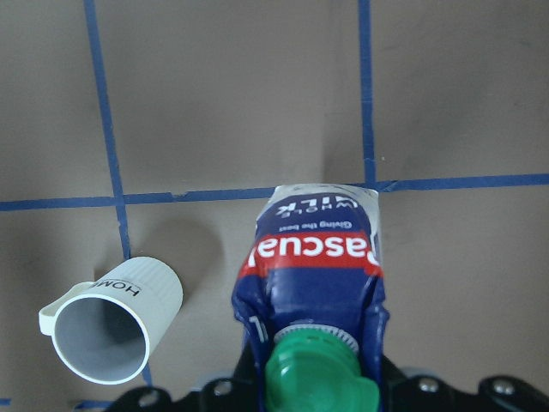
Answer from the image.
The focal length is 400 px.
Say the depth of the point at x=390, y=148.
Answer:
35.5 centimeters
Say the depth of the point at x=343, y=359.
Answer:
11.7 centimeters
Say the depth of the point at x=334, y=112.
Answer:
35.3 centimeters
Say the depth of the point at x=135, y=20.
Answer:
35.2 centimeters
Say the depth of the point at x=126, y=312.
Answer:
41.7 centimeters
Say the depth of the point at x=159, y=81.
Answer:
36.2 centimeters
